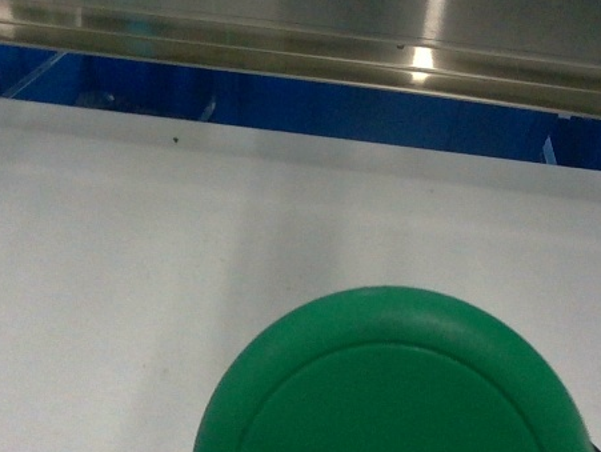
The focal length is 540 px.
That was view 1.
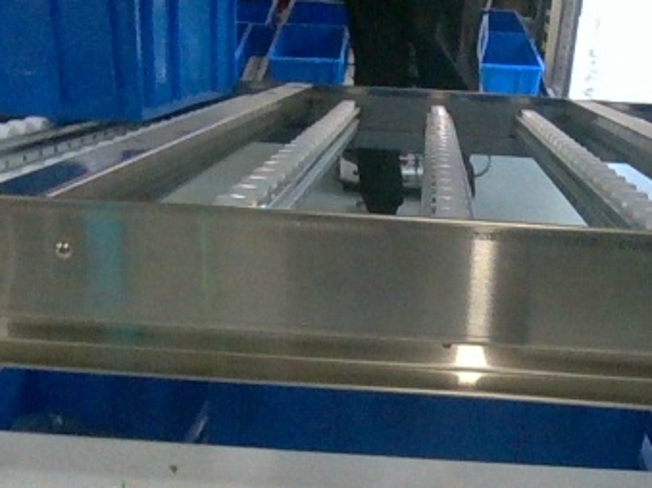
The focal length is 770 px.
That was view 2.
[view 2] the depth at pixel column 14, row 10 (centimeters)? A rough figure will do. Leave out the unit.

93

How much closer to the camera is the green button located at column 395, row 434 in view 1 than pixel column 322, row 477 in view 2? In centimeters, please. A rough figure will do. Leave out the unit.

41

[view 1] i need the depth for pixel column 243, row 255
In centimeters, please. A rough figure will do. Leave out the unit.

37

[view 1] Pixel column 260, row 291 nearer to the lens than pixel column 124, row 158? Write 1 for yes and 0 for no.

1

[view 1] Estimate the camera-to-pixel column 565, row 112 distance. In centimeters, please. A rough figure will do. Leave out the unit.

30

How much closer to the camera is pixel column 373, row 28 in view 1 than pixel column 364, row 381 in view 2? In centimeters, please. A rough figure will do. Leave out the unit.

9

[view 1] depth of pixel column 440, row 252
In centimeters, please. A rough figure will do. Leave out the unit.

37

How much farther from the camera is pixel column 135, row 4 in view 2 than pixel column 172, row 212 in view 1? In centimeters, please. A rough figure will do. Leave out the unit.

52

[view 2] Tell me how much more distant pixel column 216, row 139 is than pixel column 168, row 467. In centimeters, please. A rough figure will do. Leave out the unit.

34

